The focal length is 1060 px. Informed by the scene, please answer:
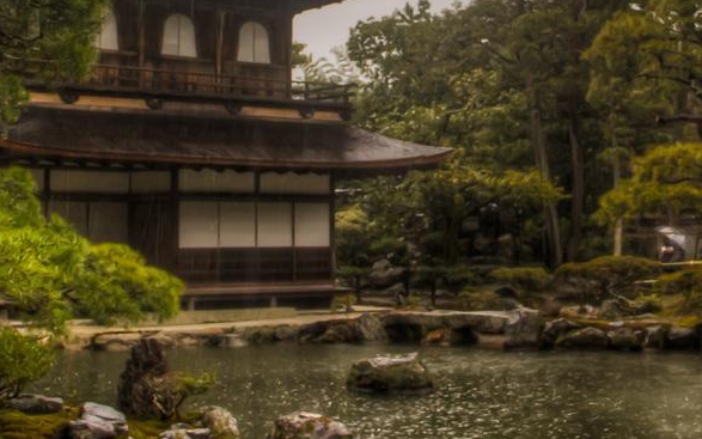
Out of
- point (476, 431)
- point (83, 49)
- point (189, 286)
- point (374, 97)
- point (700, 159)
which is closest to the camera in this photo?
point (83, 49)

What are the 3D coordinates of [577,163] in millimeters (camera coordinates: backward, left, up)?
(-32520, -6885, 1728)

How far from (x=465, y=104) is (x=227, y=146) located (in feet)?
39.5

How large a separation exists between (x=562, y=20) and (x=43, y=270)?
25.8m

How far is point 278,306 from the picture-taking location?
25597 millimetres

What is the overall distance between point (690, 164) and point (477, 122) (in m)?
13.5

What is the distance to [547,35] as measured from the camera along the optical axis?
3165 cm

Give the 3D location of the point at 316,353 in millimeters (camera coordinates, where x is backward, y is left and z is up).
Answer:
(-21782, 713, -2716)

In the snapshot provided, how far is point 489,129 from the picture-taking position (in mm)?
33506

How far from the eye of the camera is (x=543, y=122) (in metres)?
34.3

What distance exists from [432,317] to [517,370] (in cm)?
534

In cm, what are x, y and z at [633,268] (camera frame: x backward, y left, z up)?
(-2765, -725, -124)

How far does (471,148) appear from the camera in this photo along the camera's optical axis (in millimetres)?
33712

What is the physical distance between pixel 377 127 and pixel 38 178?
14.5 m

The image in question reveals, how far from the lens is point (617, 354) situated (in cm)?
2163

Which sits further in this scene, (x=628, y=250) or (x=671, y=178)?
(x=628, y=250)

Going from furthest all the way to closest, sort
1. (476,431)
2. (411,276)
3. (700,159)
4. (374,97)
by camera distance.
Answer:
(374,97), (411,276), (700,159), (476,431)

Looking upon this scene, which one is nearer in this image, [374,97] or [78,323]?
[78,323]

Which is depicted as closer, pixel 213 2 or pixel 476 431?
pixel 476 431

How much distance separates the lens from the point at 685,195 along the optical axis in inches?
822

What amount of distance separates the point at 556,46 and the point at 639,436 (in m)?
20.7

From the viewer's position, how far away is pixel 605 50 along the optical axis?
22171 millimetres

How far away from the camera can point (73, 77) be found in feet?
36.5
